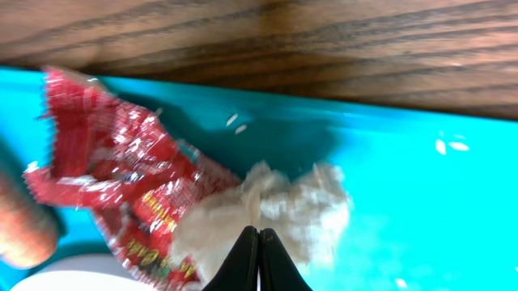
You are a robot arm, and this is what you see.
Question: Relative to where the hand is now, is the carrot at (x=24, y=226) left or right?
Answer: left

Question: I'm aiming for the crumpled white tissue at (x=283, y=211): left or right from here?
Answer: right

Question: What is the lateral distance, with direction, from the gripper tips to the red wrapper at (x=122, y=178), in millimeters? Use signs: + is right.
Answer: -61

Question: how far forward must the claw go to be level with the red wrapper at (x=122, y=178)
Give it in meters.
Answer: 0.029

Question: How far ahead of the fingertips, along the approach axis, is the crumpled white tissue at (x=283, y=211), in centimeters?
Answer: 1.4

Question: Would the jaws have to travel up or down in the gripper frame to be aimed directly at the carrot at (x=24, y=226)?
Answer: down

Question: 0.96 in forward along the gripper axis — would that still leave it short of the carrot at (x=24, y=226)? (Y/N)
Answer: Y.

